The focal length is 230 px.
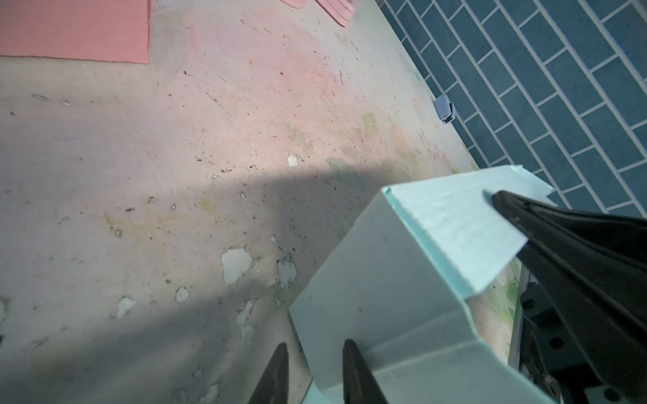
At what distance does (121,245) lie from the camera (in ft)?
0.372

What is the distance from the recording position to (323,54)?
12.40 inches

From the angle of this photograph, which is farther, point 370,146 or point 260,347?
point 370,146

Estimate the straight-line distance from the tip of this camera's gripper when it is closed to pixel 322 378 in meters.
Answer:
0.044

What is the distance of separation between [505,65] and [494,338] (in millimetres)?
576

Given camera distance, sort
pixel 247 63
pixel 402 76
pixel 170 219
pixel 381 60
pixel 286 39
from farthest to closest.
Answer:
1. pixel 402 76
2. pixel 381 60
3. pixel 286 39
4. pixel 247 63
5. pixel 170 219

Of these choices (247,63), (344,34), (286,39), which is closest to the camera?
(247,63)

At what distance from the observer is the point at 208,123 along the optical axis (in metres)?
0.168

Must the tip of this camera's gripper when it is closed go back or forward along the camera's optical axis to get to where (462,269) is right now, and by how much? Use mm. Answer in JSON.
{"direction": "back", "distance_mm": 28}

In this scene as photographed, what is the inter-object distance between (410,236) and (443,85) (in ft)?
2.382

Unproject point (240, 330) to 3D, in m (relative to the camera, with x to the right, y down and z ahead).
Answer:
(-0.042, 0.058, 0.129)

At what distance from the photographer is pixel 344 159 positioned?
247 mm

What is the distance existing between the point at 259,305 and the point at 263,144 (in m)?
0.120

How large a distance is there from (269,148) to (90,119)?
0.355 feet

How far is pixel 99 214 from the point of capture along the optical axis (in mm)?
113

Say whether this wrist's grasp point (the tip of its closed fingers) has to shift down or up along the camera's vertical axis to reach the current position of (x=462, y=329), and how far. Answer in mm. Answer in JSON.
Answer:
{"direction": "up", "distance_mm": 23}

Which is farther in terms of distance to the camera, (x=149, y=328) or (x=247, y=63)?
(x=247, y=63)

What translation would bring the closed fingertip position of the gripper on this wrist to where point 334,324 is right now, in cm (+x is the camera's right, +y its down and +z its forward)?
(1.0, -0.4, 1.5)

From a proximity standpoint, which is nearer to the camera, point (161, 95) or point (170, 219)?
point (170, 219)

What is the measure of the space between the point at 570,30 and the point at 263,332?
0.749 m

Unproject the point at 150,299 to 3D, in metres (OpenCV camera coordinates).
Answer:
(-0.081, 0.036, 0.111)

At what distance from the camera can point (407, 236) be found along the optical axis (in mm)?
72

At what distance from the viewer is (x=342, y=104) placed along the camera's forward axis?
29.1 centimetres

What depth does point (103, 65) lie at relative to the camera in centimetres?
14.2

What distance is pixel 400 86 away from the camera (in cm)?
45.1

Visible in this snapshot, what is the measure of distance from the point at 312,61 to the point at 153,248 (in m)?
0.277

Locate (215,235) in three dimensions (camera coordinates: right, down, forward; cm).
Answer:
(-6.1, 0.9, 14.1)
